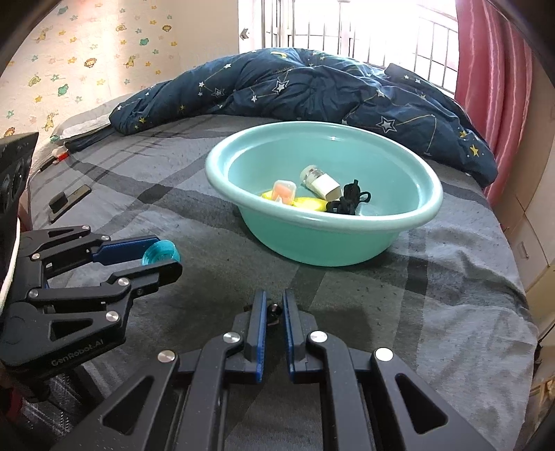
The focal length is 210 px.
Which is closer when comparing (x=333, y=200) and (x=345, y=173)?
(x=333, y=200)

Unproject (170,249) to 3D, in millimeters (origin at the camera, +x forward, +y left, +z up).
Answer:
(150, 79, -7)

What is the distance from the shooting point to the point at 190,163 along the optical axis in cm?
40.9

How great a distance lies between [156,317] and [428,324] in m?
0.266

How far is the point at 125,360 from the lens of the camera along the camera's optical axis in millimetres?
138

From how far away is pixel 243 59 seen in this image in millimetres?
561

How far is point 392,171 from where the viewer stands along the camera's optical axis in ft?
0.853

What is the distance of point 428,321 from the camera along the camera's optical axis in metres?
0.160

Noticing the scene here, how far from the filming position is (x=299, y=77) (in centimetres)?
49.5

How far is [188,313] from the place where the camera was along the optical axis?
179 millimetres

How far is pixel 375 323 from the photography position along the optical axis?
0.168m

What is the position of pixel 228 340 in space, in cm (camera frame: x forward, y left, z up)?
(7.7, 1.8, -4.0)

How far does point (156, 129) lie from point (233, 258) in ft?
2.659

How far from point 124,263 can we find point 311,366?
0.709 feet

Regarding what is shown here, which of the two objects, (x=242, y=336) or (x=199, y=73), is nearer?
(x=242, y=336)

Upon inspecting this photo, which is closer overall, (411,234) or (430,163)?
(411,234)

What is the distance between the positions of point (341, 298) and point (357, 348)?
52mm

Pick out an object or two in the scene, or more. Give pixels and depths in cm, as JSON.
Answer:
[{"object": "orange case", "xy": [284, 191], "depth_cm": 27.2}, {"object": "cap", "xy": [160, 251], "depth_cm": 15.0}, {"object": "black clip", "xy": [348, 201], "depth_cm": 26.6}, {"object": "teal basin", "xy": [322, 243], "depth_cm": 17.4}, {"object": "white bottle", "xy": [320, 182], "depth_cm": 29.1}]
